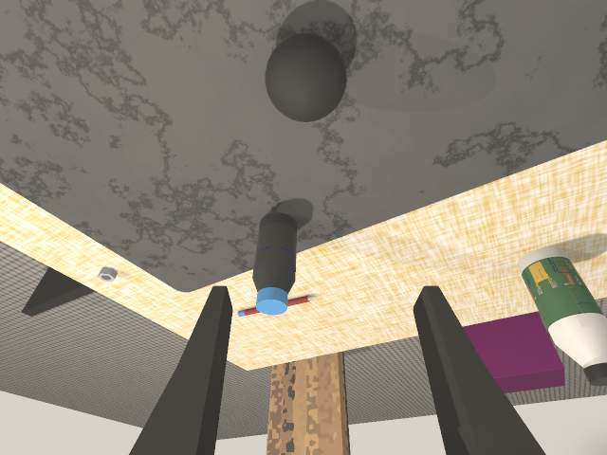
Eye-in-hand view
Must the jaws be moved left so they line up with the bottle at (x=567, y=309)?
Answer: no
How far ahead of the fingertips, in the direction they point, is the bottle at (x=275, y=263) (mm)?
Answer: 137 millimeters along the approach axis.
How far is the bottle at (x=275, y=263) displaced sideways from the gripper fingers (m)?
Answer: Around 0.033 meters to the left.
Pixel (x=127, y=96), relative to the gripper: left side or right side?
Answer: It's left for pixel (x=127, y=96).
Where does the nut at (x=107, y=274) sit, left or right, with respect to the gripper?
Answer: left
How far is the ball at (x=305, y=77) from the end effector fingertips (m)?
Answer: Estimated at 0.150 meters.
